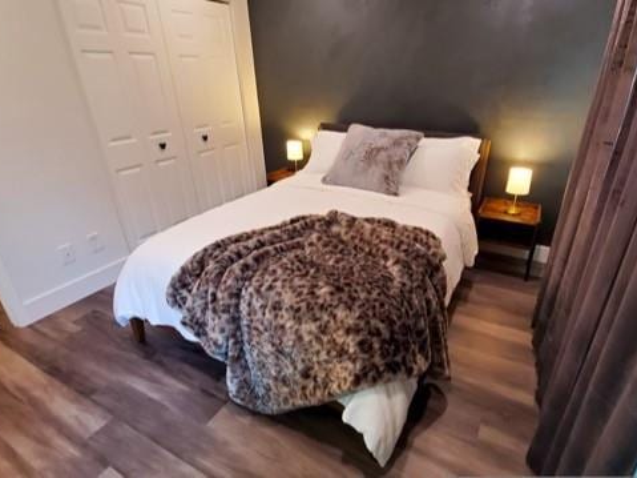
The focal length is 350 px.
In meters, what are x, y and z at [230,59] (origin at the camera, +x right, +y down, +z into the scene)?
(-0.80, -1.67, 3.35)

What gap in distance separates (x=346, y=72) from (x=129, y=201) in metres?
2.05

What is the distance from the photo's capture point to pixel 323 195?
8.01 ft

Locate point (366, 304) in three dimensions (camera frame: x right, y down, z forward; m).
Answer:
(0.19, 0.25, 1.33)

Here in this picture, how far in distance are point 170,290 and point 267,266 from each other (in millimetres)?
478

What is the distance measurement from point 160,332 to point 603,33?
3.28m

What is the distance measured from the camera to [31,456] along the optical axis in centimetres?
156

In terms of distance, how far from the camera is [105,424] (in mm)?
1672

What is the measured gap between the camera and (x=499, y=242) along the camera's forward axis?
8.83 feet

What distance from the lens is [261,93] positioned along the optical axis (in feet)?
11.9

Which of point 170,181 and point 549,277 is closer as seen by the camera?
point 549,277

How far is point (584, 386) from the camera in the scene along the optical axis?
1.04m

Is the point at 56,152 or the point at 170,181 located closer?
the point at 56,152

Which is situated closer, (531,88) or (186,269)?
(186,269)

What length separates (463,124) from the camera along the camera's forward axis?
2.70 meters

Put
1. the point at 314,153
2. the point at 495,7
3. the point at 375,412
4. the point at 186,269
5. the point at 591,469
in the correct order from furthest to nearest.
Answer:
the point at 314,153 > the point at 495,7 > the point at 186,269 > the point at 375,412 > the point at 591,469

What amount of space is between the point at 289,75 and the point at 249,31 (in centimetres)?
57

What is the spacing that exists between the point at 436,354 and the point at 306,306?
0.64 metres

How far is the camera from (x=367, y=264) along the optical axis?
60.7 inches

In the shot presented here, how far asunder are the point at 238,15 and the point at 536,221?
3081 mm

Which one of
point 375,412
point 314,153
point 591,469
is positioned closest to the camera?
point 591,469

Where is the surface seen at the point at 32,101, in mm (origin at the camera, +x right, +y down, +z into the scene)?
(-1674, -807, 2210)

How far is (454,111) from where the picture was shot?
106 inches
